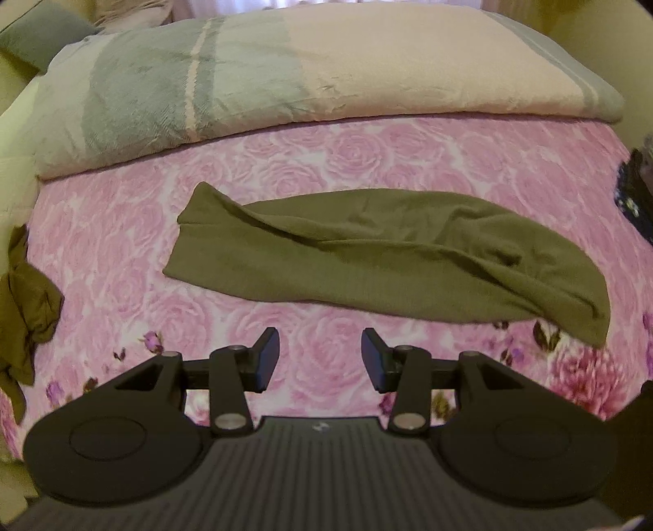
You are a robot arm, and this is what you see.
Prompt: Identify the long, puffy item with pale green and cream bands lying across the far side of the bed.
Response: A rolled or folded blanket

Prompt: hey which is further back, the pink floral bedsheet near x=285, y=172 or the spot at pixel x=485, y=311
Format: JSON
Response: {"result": "pink floral bedsheet near x=285, y=172"}

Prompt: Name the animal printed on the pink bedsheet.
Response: No animal; it's printed with flowers

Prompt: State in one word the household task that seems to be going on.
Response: Folding

